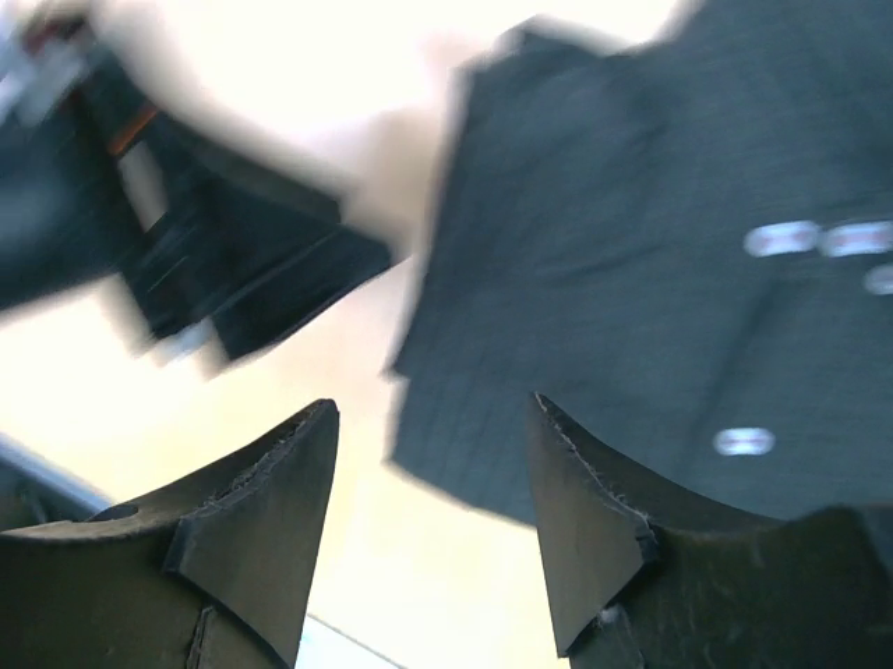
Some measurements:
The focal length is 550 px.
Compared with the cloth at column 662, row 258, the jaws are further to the left in the image.
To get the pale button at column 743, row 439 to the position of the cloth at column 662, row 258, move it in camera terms 0.034 m to the left, 0.071 m up and 0.005 m back.
